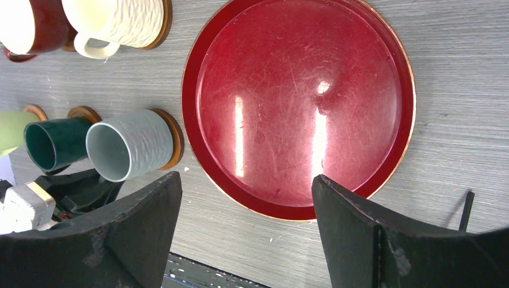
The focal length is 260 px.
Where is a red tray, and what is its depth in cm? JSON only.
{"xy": [299, 88], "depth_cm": 33.5}
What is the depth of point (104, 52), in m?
0.394
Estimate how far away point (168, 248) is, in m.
0.127
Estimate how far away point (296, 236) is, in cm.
39.9
